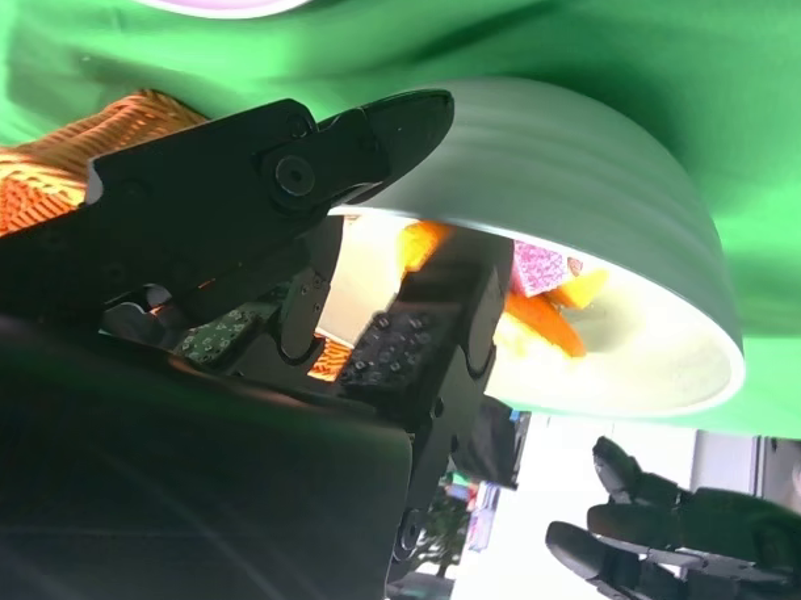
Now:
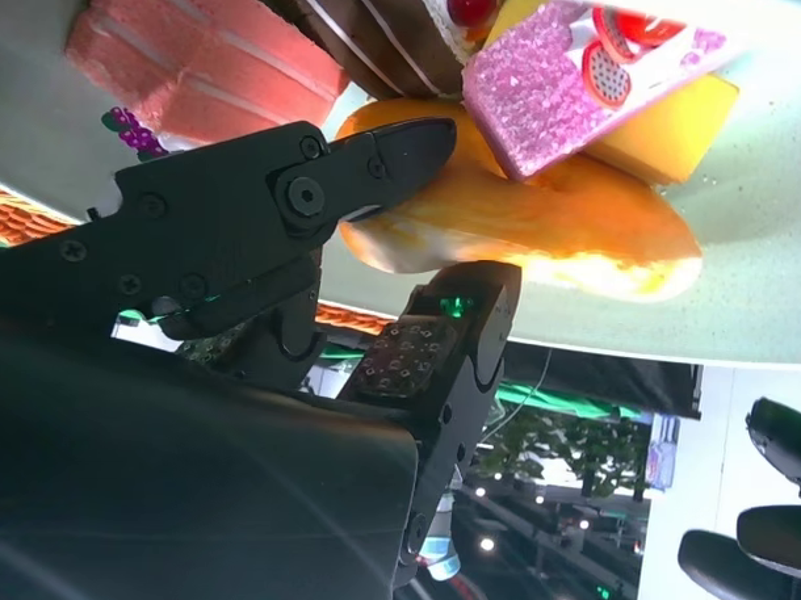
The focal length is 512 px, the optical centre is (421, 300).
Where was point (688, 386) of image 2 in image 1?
[511, 461]
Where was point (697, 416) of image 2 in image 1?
[514, 487]
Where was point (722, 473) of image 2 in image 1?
[520, 549]
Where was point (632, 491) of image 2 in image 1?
[437, 567]
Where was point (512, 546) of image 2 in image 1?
out of view
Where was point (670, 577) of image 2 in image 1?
out of view
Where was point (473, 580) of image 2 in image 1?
out of view
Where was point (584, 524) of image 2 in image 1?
out of view
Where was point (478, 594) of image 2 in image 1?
out of view
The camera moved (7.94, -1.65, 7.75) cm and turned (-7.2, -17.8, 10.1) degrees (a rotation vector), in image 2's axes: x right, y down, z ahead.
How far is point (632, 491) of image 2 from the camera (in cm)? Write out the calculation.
Same point in image 1: (437, 567)
Lens distortion: small
With the camera's turn undone = (437, 567) rotated by (7.2, 17.8, -10.1) degrees = (640, 485)
Parallax in x = 640 - 632 = 8 px, too small to triangulate
Depth: about 392.3 cm
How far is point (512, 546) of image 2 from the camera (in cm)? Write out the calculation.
Same point in image 1: out of view, so can't triangulate
Depth: about 496.2 cm
